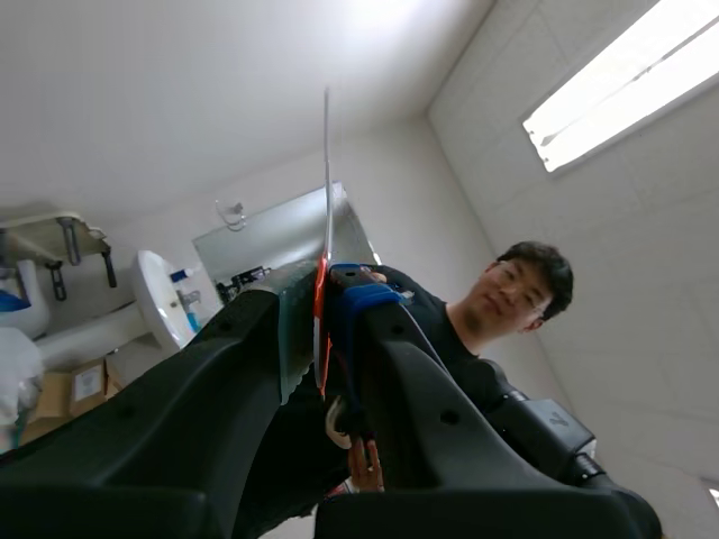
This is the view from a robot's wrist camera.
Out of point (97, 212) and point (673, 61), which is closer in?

point (673, 61)

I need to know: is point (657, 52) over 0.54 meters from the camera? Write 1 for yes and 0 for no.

1

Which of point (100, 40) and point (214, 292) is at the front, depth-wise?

point (100, 40)

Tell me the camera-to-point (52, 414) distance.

1.7 meters

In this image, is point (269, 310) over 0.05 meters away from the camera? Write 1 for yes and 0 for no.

1

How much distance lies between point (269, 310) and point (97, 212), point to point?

2.4 meters

